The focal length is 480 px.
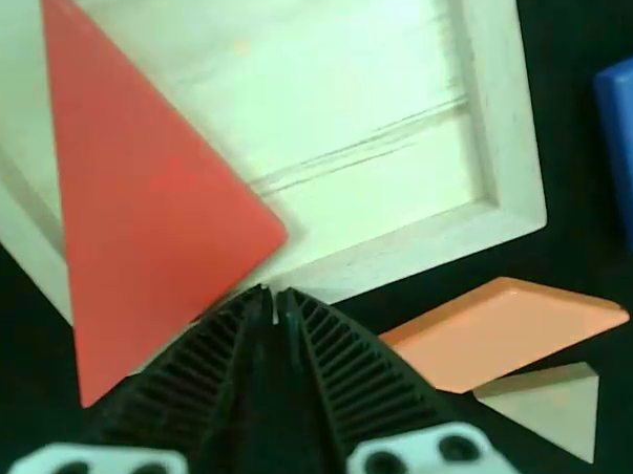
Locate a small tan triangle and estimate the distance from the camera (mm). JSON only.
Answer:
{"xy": [548, 405], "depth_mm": 144}

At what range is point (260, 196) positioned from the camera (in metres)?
0.117

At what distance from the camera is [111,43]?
97mm

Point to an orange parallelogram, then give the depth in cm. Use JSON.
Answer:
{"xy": [498, 324], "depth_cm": 12.7}

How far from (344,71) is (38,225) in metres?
0.080

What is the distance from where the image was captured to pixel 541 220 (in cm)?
11.9

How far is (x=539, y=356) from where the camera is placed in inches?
5.16

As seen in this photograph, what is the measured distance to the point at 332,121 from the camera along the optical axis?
0.358 feet

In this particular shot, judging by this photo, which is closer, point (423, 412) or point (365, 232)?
point (423, 412)

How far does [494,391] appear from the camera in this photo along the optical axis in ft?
0.469

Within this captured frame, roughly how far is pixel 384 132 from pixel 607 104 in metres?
0.049

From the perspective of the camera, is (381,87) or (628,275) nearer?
(381,87)

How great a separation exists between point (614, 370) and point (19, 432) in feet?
0.584

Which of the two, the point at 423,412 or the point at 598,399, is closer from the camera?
the point at 423,412

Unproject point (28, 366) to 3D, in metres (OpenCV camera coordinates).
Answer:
(-0.079, 0.036, 0.131)

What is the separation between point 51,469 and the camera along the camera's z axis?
0.236 feet

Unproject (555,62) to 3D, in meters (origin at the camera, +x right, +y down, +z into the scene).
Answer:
(0.053, -0.039, 0.107)

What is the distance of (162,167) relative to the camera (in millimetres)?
107

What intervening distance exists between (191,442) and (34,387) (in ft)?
0.260

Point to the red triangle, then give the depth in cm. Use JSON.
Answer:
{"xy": [140, 210], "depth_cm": 11.1}
